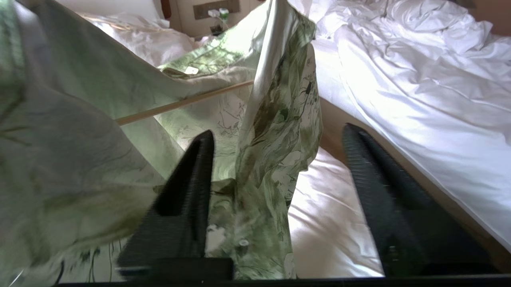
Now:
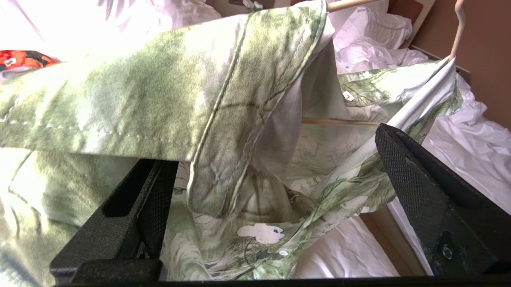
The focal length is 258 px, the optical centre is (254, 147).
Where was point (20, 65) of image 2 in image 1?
hidden
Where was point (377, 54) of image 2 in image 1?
[354, 14]
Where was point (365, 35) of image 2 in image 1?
[338, 0]
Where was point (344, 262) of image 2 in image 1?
[358, 238]
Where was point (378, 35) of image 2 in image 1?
out of view
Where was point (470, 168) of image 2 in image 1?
[490, 95]
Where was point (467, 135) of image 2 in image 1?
[478, 62]
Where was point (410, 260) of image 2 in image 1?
[456, 214]
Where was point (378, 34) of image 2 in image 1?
out of view
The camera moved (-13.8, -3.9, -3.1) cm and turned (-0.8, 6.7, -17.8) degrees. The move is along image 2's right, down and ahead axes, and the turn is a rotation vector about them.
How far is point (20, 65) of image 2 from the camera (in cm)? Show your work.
In image 1: hidden, so can't triangulate
Depth by eye ≈ 71.9 cm
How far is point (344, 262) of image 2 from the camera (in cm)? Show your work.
In image 1: (358, 238)
Lens distortion: small
Without the rotation = (358, 238) rotated by (0.8, -6.7, 17.8) degrees = (294, 253)
Shift in x = 294 − 344 = -50 px
Pixels from centre = 294 − 254 = 40 px
Depth = (focal length × move right − pixels from centre × move ahead) ÷ shift = (258 × (-13.8) − 40 × (-3.1)) ÷ (-50) = (-3560.4 − (-124)) ÷ (-50) = -3436.4 ÷ (-50) = 68.7 cm
